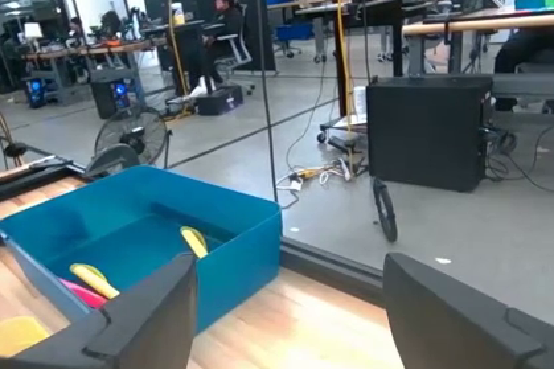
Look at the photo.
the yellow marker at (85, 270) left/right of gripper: Left.
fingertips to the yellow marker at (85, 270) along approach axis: 0.28 m.
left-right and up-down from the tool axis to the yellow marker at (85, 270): Left: 0.18 m, down: 0.16 m.
